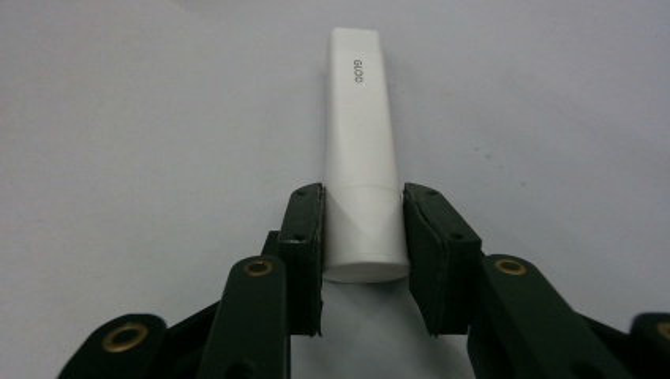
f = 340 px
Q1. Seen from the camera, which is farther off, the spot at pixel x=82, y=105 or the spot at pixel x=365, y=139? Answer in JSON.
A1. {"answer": "spot at pixel x=82, y=105"}

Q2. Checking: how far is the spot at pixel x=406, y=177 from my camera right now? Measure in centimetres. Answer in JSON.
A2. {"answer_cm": 12.3}

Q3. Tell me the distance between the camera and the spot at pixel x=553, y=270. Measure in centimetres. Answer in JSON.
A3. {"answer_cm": 10.8}

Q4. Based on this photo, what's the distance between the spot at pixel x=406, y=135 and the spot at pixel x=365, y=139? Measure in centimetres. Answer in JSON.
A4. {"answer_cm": 4.0}

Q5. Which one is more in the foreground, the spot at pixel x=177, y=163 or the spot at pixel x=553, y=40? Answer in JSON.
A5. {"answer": "spot at pixel x=177, y=163"}

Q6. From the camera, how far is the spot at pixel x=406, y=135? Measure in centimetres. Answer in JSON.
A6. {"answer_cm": 13.1}

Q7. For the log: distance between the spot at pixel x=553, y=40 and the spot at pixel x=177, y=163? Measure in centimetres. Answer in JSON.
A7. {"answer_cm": 16.8}

